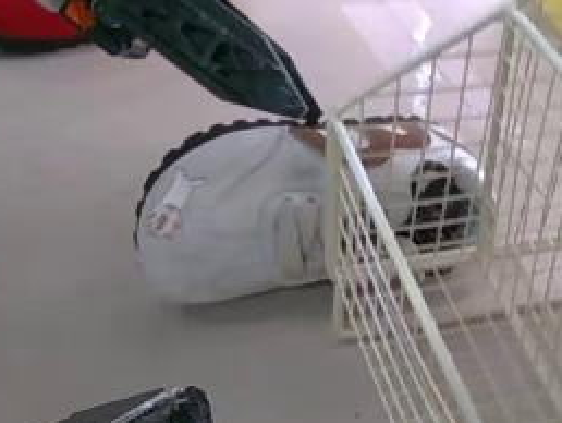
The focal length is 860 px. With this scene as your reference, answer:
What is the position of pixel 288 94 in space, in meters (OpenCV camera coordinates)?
(0.003, -0.048, 0.375)

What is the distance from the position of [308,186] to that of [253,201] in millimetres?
25

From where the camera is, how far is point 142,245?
0.38m

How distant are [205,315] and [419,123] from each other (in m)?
0.13

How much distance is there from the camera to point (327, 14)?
0.64 metres

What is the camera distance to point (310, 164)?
385mm

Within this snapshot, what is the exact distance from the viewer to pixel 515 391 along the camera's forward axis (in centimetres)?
35.6

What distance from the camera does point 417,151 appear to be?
1.194 feet

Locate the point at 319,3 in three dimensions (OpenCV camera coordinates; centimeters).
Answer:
(2.9, -15.0, 64.9)

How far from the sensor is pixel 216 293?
388 millimetres

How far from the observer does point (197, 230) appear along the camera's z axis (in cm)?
37.6

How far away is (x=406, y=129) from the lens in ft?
1.21

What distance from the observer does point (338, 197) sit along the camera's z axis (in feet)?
1.12

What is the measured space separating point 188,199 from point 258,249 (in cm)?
3.6

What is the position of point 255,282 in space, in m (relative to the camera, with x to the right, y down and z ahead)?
(-0.012, 0.033, 0.388)
